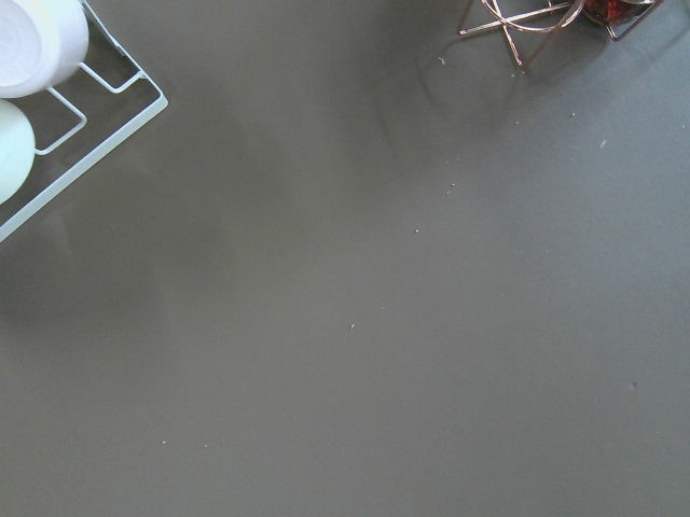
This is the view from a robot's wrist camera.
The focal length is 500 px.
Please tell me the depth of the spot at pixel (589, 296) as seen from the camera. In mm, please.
Around 404 mm.
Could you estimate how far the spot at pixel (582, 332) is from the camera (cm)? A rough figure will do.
Around 40 cm.
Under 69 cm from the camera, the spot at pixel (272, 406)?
Yes.
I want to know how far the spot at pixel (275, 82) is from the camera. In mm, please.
Around 411 mm.
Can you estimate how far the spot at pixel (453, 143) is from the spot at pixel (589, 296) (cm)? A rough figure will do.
Around 17 cm.
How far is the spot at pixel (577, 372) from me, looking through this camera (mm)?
Around 395 mm.
